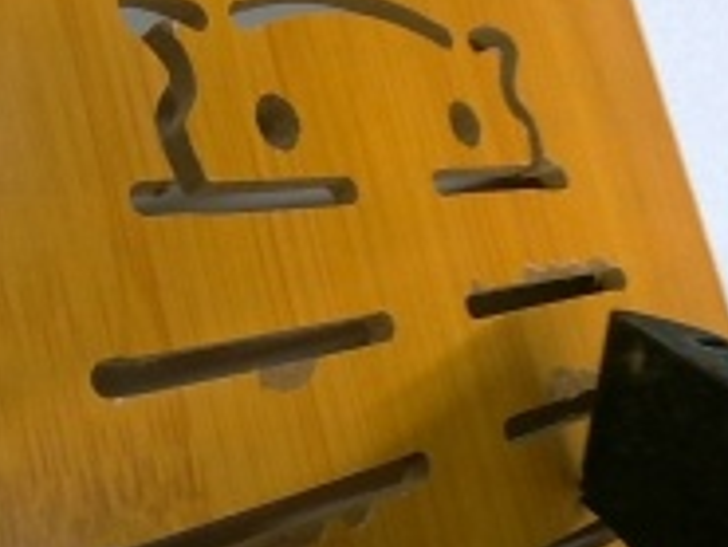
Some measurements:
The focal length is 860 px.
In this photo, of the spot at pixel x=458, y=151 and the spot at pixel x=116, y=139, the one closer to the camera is the spot at pixel x=116, y=139.
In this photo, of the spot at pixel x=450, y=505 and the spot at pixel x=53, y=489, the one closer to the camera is the spot at pixel x=53, y=489.
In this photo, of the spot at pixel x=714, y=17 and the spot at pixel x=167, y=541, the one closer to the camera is the spot at pixel x=167, y=541.
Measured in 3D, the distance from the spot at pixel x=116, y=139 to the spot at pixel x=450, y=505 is 50 millimetres.
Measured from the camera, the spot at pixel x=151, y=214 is 79 millimetres away.
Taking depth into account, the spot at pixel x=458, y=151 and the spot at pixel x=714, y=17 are 85 millimetres apart.
